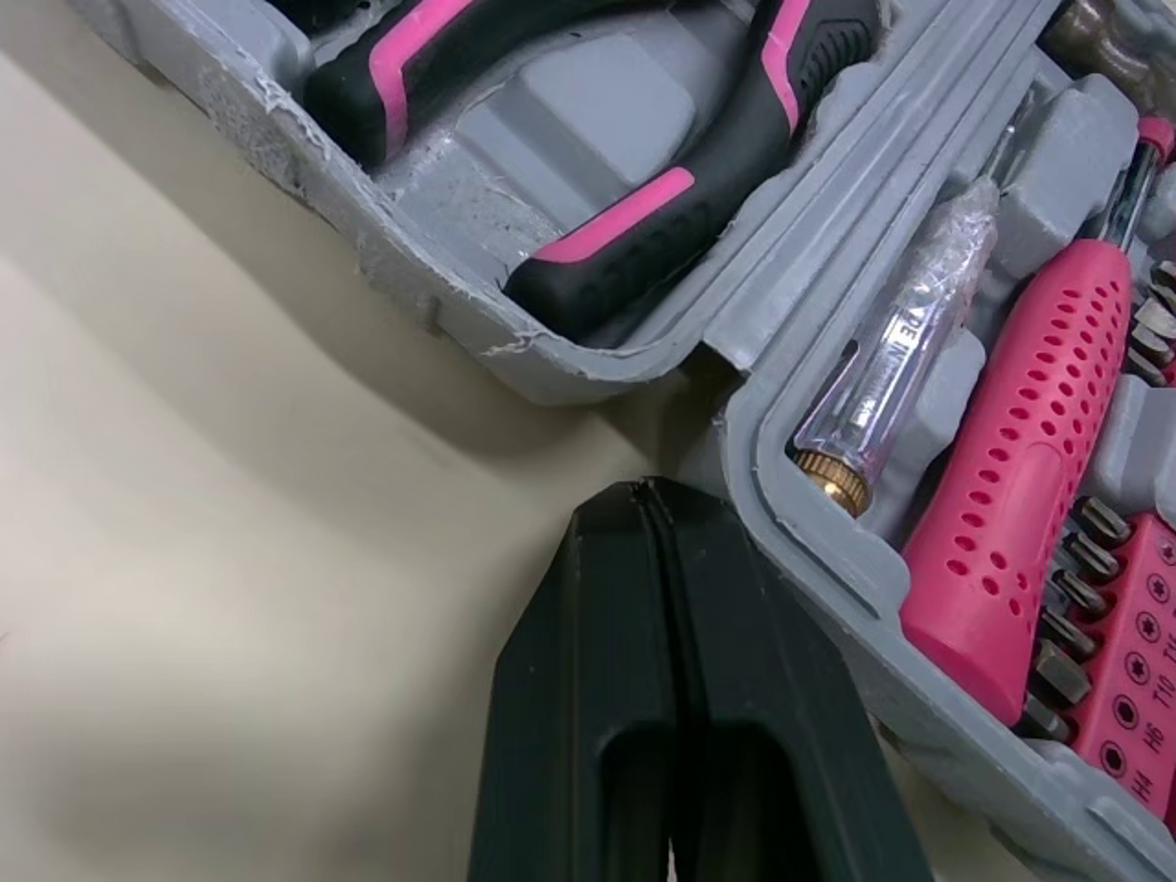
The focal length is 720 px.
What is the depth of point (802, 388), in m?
0.092
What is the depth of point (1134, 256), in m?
0.147
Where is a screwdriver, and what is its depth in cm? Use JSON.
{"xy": [982, 542], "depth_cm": 9.7}
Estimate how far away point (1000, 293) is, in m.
0.133
